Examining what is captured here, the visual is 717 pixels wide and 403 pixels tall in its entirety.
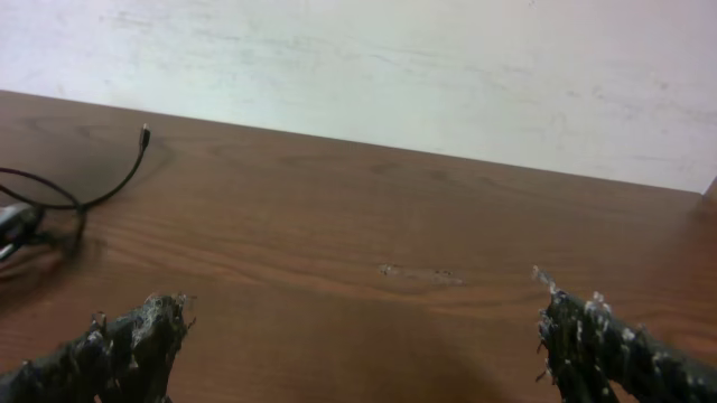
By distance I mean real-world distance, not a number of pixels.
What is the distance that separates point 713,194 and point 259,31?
2.475 feet

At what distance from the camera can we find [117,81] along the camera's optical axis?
0.579 metres

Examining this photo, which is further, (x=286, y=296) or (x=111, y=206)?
(x=111, y=206)

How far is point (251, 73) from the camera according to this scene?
55.3 centimetres

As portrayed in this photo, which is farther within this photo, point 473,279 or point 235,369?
point 473,279

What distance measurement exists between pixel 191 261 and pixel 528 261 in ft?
1.119

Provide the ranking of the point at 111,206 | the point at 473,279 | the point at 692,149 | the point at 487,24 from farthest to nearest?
the point at 692,149, the point at 487,24, the point at 111,206, the point at 473,279

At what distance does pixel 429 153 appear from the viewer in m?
0.594

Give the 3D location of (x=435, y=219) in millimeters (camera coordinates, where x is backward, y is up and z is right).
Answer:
(-434, -24, 95)

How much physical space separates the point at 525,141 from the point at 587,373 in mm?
549

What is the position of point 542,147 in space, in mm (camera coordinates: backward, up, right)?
(-572, 83, 296)

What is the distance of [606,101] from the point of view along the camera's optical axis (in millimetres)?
529

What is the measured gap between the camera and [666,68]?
502mm

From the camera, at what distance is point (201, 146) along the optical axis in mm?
526

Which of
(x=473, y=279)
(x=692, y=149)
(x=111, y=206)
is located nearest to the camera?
(x=473, y=279)

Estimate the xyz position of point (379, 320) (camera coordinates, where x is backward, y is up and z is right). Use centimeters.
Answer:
(-29.9, -10.0, 2.0)

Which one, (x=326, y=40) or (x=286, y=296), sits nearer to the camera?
(x=286, y=296)

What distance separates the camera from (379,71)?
533mm

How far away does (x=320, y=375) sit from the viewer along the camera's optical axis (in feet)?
0.834

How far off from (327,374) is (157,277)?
0.564 ft

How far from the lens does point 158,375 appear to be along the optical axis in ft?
0.276

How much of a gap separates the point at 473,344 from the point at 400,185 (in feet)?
0.818

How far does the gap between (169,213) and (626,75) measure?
626 mm
